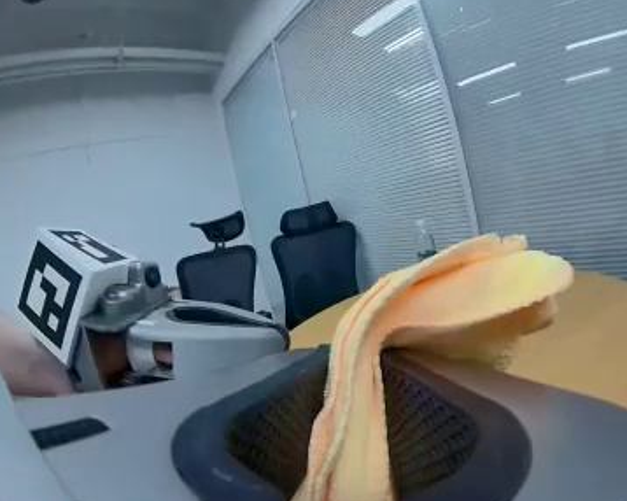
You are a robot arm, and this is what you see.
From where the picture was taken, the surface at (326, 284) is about 1.52m away.
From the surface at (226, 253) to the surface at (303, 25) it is 1.50m.
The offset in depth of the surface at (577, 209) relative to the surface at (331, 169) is -0.88m.
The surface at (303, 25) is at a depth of 1.35m.
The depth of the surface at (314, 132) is 1.55m.
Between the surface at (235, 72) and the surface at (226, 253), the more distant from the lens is the surface at (235, 72).
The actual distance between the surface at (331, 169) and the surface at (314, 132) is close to 0.27m.
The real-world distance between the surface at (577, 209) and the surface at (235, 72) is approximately 2.67m.
